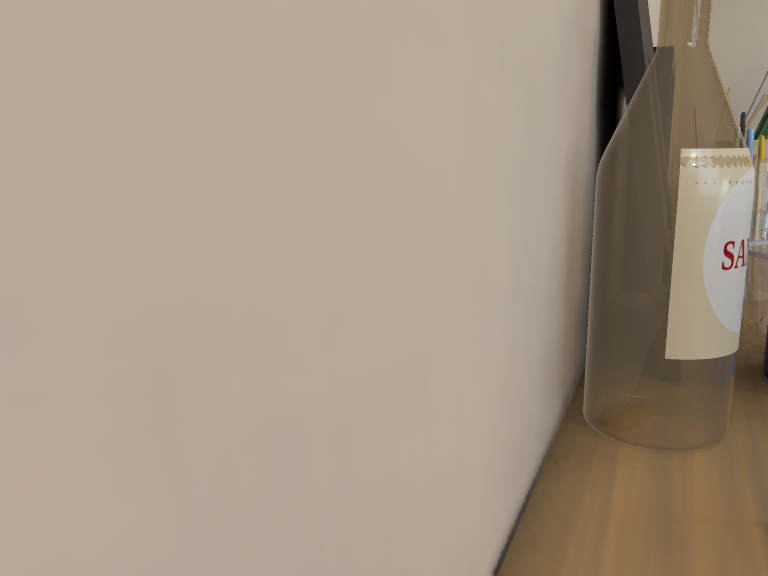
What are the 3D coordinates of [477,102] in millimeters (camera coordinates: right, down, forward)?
(31, -62, 241)

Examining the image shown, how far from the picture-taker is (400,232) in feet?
0.599

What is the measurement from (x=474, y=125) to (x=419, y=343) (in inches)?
3.18

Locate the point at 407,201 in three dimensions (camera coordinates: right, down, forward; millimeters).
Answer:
(6, -22, 186)

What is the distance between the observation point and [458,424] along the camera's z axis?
0.817ft

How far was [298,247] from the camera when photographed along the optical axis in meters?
0.134

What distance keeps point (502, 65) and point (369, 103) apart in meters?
0.128

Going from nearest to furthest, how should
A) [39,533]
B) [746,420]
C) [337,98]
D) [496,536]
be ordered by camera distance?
[39,533]
[337,98]
[496,536]
[746,420]

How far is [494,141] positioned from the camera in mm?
267

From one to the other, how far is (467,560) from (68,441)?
8.69 inches

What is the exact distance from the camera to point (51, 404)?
0.082 meters

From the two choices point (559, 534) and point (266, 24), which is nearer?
point (266, 24)

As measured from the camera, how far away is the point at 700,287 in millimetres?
412

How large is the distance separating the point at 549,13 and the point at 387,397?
9.63 inches

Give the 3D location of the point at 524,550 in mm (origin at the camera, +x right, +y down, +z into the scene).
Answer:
(65, 121, 335)

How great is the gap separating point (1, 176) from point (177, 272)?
3.1 cm

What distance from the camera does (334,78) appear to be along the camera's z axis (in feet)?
0.466

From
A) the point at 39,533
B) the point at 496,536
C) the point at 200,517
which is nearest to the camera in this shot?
the point at 39,533

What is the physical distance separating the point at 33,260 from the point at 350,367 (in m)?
0.089

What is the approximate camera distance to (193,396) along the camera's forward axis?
107 mm

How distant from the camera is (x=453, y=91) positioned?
215mm

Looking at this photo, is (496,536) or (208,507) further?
(496,536)

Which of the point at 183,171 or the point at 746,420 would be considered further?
the point at 746,420
